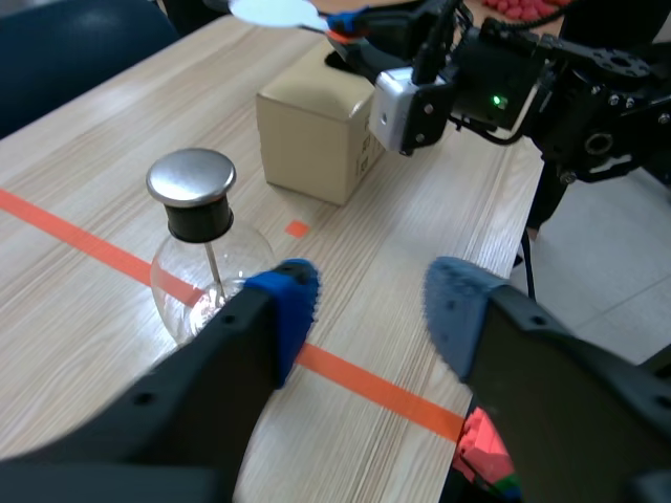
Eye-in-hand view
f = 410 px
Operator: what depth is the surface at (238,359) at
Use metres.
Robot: 0.100
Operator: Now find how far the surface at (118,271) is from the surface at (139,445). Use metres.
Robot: 0.345
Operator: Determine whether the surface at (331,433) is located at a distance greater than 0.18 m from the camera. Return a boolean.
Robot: True
